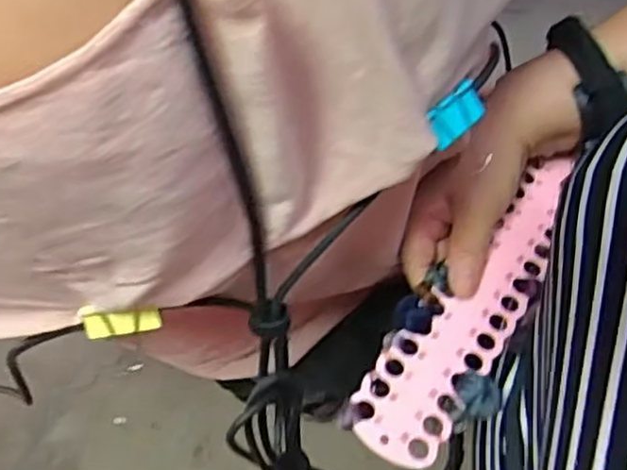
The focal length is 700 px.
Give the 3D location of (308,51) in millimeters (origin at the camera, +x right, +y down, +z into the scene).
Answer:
(-2, -69, 266)

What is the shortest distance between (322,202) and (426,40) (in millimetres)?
87

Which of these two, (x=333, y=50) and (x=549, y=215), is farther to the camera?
(x=549, y=215)

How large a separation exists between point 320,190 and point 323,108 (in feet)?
0.141

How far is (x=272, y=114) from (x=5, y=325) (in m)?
0.167

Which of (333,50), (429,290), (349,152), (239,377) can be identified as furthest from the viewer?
(239,377)

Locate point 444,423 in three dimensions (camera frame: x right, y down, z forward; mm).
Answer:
(76, 109, 402)

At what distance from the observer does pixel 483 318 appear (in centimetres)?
43.4

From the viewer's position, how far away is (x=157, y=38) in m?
0.221

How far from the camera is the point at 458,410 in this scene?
0.405 meters

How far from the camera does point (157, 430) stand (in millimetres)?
1339

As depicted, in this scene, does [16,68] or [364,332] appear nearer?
[16,68]

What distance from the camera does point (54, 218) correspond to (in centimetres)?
24.4

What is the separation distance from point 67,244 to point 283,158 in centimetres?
8.4

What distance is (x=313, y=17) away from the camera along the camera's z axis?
25.1 cm

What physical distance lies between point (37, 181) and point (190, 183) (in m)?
0.054

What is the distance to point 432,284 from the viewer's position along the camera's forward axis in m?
0.441

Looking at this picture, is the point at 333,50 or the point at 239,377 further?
the point at 239,377

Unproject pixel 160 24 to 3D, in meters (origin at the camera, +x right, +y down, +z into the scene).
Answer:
(-0.047, -0.065, 0.221)

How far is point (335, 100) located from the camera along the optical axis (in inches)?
11.20

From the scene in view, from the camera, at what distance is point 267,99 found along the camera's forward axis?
0.815ft

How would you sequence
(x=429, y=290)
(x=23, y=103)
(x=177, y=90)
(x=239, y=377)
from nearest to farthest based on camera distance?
1. (x=23, y=103)
2. (x=177, y=90)
3. (x=429, y=290)
4. (x=239, y=377)

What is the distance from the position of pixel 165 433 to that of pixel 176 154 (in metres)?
1.189
